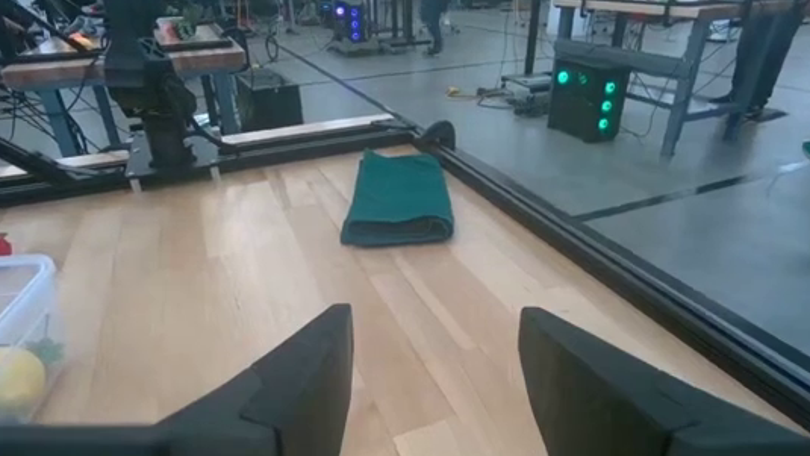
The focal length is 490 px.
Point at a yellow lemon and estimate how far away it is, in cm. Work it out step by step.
Position in the image: (5, 374)
Endpoints: (3, 347), (3, 411)
Apparent span = 411 − 347 = 64 px
Actual span ≈ 3.9 cm
Distance = focal length × actual span / apparent span = 490 × 3.9 / 64 = 29.9 cm
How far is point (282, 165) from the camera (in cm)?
75.5
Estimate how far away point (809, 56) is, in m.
4.160
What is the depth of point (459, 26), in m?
4.929
